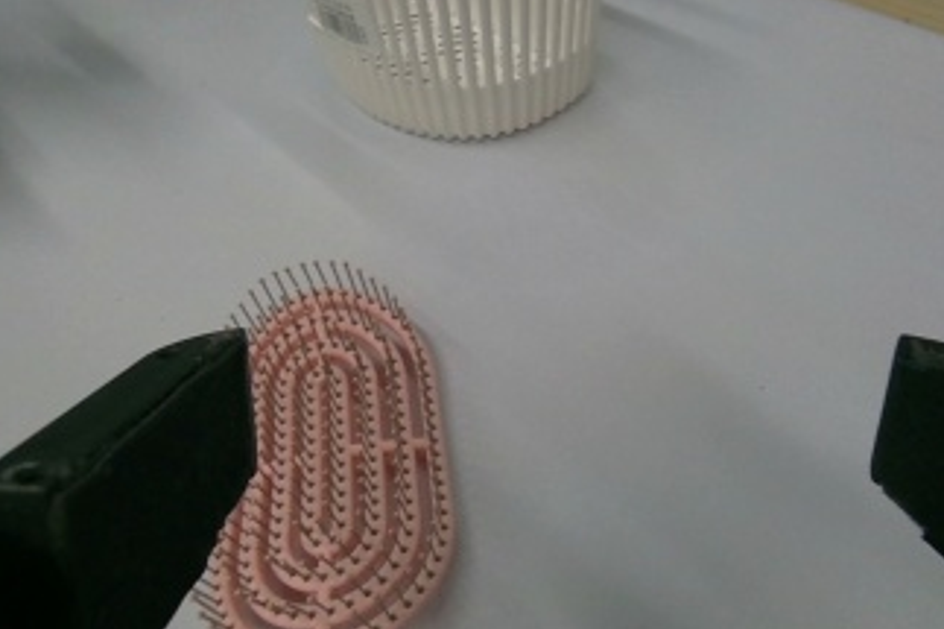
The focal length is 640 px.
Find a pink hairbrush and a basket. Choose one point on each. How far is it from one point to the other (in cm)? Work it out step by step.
Pink hairbrush: at (334, 548), depth ≈ 17.7 cm
Basket: at (454, 30), depth ≈ 25.1 cm
Offset across the image ≈ 17.8 cm
Depth offset = 25.1 − 17.7 = 7.4 cm
Straight-line distance = √(offset across the image² + depth offset²) = √(17.8² + 7.4²) = 19.3 cm
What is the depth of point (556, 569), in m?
0.183
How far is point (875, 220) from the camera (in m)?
0.252
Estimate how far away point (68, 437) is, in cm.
6.2
